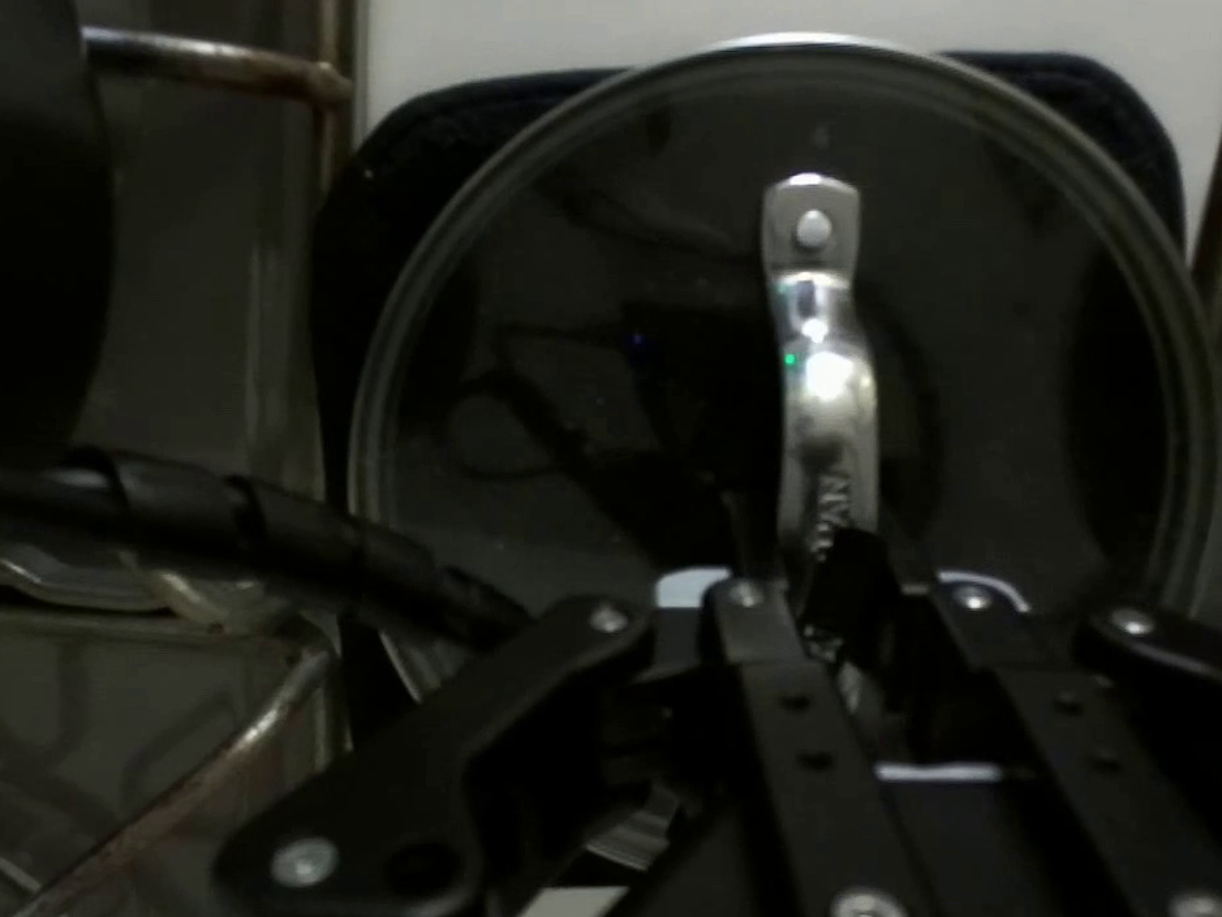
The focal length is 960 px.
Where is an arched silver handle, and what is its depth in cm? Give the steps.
Position in the image: (831, 391)
Edges: (781, 383), (876, 377)
Apparent size = sqrt((876 - 781)^2 + (383 - 377)^2) = 95 px
Real size: about 1.7 cm
Depth = focal length * real size / apparent size = 960 * 1.7 / 95 = 17.2 cm
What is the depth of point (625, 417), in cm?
19.7
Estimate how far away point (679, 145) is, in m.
0.185
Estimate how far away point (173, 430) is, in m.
0.215
